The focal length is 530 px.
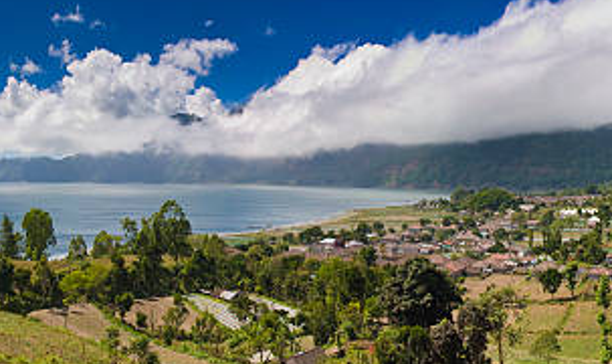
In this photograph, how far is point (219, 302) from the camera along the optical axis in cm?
7059

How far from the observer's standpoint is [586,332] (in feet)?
164

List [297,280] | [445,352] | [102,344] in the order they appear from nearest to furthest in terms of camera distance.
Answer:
[445,352]
[102,344]
[297,280]

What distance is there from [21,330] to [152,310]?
1487 cm

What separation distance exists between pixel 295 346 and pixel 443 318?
13470 millimetres

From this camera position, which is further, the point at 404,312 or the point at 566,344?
the point at 566,344

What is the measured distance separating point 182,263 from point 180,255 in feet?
11.8

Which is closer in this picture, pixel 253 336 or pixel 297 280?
pixel 253 336

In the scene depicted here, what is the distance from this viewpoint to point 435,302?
39.4 metres

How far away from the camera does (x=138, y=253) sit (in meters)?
81.8

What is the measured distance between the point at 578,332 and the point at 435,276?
21.7m

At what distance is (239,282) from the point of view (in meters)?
77.7

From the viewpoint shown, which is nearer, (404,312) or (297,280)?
(404,312)

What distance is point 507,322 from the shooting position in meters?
54.4

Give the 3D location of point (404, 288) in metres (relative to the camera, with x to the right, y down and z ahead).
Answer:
(7.84, 8.14, 40.41)

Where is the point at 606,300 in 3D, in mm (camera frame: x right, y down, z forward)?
(35007, 14055, 56654)

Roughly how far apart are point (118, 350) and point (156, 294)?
2860 cm

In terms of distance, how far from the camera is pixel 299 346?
156ft

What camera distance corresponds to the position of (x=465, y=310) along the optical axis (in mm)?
33582

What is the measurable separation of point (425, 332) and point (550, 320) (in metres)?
27.1

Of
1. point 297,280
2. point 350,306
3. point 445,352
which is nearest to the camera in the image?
point 445,352

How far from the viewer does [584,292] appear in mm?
64930

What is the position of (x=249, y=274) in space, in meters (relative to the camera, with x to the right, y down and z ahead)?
(-6.83, 12.74, 78.54)
